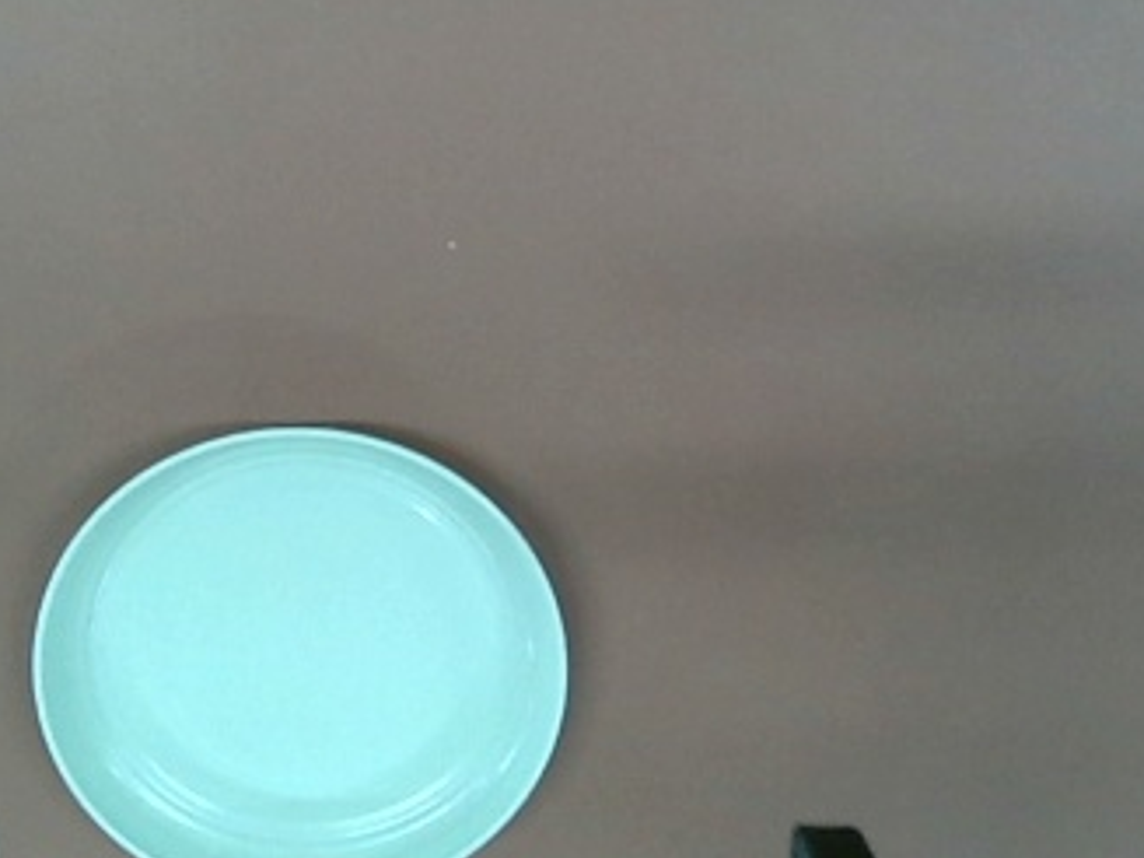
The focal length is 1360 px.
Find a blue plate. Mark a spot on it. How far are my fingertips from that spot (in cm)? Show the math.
Where the fingertips would meet: pixel (405, 856), depth ≈ 16.4 cm
Blue plate: pixel (295, 635), depth ≈ 52.0 cm
Ahead = object depth - fingertip depth = 52.0 - 16.4 = 35.6 cm
Right of the fingertips ≈ -6.6 cm
Down from the fingertips ≈ 4.5 cm
Total distance = √(ahead² + right² + down²) = √(35.6² + (-6.6)² + 4.5²) = 36.5 cm
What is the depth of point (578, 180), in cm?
48.2
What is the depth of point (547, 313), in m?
0.494
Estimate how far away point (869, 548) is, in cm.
52.3
